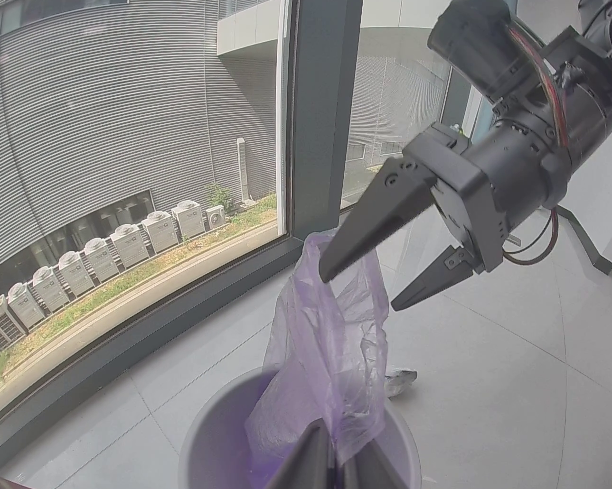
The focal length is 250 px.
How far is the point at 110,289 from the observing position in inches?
18.74

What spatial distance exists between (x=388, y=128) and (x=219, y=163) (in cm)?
87.0

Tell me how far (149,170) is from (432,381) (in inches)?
30.18

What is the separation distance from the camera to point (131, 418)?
1.172 ft

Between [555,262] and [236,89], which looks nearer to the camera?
[236,89]

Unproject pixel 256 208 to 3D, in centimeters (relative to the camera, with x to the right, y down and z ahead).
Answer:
(-14.7, -10.7, 73.5)

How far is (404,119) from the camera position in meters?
1.187

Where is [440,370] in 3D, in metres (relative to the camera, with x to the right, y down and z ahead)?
(0.311, 0.282, 0.467)

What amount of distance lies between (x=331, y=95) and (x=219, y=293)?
1.867 ft

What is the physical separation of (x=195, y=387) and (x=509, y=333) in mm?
854

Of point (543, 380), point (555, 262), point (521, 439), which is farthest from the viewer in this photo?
point (555, 262)

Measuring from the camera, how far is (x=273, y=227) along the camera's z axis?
815 mm

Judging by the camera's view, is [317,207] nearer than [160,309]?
No

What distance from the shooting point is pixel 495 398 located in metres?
0.389

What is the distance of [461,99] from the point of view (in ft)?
4.668

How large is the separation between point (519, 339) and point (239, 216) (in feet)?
2.976

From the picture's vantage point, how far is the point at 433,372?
18.28 inches

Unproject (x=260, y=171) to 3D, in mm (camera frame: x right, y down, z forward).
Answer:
(-129, -208, 701)

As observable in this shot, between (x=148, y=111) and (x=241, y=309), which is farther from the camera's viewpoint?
(x=241, y=309)

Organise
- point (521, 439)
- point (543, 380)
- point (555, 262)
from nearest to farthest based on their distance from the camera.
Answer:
point (521, 439) → point (543, 380) → point (555, 262)

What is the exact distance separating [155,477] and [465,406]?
628 mm

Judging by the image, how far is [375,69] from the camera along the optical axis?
2.902 ft

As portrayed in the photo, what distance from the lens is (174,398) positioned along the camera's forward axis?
16.04 inches
